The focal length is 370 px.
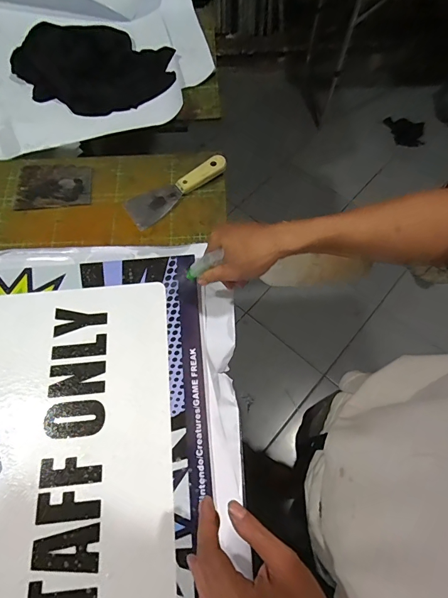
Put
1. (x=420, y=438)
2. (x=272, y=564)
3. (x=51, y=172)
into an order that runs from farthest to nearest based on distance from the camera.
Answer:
1. (x=51, y=172)
2. (x=272, y=564)
3. (x=420, y=438)

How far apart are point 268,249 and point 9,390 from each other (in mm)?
409

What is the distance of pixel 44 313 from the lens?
559 mm

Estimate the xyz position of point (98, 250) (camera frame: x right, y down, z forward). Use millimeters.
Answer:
(-211, -82, 618)

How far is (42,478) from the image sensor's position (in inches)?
18.46

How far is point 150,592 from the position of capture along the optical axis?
421 millimetres

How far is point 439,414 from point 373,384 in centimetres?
20.4

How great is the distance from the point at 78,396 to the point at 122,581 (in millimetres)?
227

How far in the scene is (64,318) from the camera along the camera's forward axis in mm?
558

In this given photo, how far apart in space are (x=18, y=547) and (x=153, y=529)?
159 millimetres

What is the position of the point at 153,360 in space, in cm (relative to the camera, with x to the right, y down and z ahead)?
(-10.3, 9.0, 53.6)

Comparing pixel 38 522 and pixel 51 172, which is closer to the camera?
pixel 38 522

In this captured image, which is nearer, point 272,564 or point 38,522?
point 272,564

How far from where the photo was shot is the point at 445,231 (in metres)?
0.395

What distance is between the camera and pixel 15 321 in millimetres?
554

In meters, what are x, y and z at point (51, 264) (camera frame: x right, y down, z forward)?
(-0.280, -0.056, 0.598)

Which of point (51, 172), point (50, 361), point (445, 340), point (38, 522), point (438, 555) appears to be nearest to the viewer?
point (438, 555)

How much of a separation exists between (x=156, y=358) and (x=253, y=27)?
234.7 centimetres

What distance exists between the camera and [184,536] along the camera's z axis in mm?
444

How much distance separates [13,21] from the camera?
0.870 metres

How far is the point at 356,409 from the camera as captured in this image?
0.443 m

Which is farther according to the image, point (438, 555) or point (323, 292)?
point (323, 292)

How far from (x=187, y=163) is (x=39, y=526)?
2.025 ft
